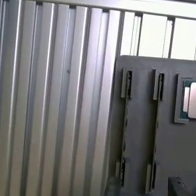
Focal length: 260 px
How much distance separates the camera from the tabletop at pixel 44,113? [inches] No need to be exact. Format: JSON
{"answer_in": 13}
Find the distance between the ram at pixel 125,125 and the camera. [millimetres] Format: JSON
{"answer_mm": 311}
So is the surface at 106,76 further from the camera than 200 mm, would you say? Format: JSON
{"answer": true}
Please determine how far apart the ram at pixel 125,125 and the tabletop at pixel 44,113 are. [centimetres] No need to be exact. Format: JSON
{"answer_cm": 10}
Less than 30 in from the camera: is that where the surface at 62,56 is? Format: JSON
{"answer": true}
